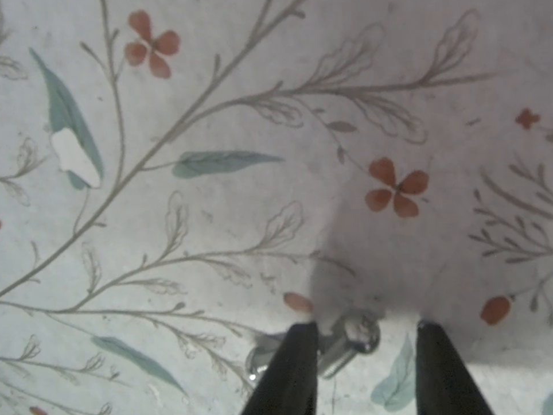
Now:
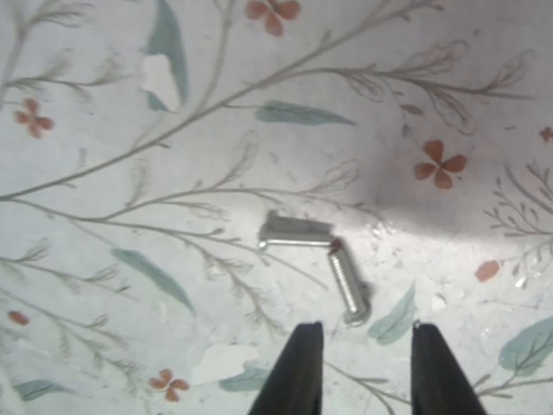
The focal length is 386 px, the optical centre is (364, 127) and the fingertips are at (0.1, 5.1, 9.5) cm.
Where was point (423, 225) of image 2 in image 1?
[397, 265]
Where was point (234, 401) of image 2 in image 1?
out of view
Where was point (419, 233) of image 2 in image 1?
[395, 276]
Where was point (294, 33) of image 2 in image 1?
[183, 69]
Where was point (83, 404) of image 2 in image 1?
out of view
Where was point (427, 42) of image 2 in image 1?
[333, 38]
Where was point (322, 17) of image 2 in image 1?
[205, 42]
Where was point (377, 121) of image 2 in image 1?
[305, 150]
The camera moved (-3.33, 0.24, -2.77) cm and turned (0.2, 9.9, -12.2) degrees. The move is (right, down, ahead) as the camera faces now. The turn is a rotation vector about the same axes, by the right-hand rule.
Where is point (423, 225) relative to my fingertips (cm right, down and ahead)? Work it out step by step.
Same point in image 1: (397, 265)
Lens distortion: small
Corrected for the turn = (397, 265) rotated by (-0.2, -9.9, 12.2) degrees = (300, 264)
Disparity in x = 300 − 423 = -123 px
Pixels from centre = 300 − 364 = -64 px
Depth = (focal length × move right − pixels from centre × move ahead) ÷ disparity = (386 × (-3.33) − (-64) × (-2.77)) ÷ (-123) = (-1285.38 − 177.28) ÷ (-123) = -1462.66 ÷ (-123) = 11.9 cm
Right of the camera ≈ 1.8 cm
Down from the camera ≈ 2.8 cm
From the fingertips = (right, down, depth) − fingertips = (1.8, 2.8, 11.9) − (0.1, 5.1, 9.5) = (1.7, -2.3, 2.4) cm
If I closed now, would that point be between the fingertips? no
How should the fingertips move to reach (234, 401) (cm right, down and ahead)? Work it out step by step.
Same point in image 1: out of view, so can't triangulate
Depth ≈ 15.1 cm
Right of the camera ≈ -5.1 cm
Down from the camera ≈ 10.0 cm
From the fingertips = (right, down, depth) − fingertips = (-5.1, 10.0, 15.1) − (0.1, 5.1, 9.5) = (-5.2, 4.9, 5.6) cm
If I closed now, would that point be between the fingertips? no
